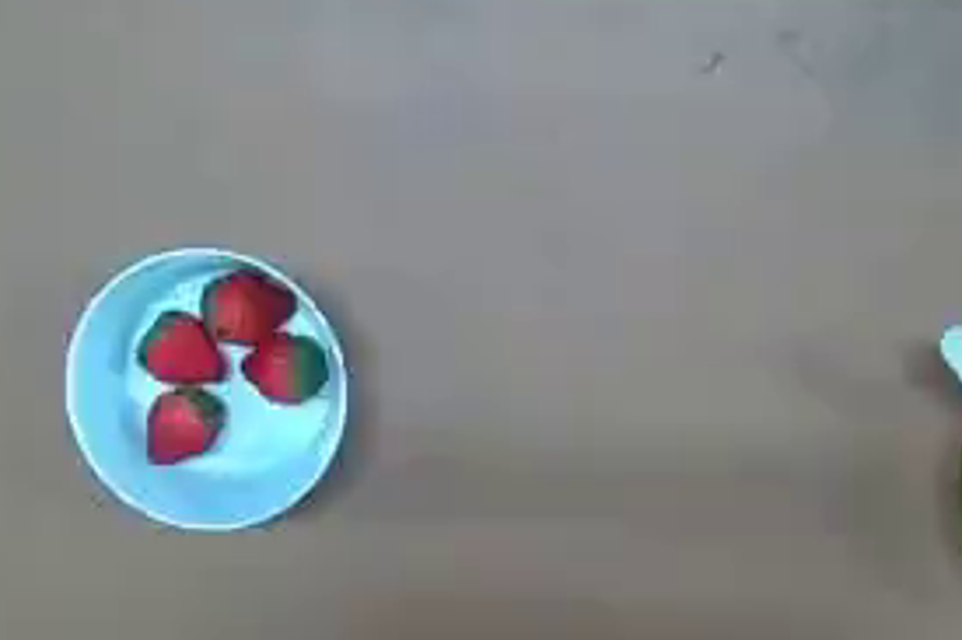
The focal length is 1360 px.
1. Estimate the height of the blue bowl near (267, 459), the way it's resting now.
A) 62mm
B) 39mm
B
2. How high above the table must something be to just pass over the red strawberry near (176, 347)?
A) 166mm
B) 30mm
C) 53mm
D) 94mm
B
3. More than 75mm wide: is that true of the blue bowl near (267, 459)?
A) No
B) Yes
B
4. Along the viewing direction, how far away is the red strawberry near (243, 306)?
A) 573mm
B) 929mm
A
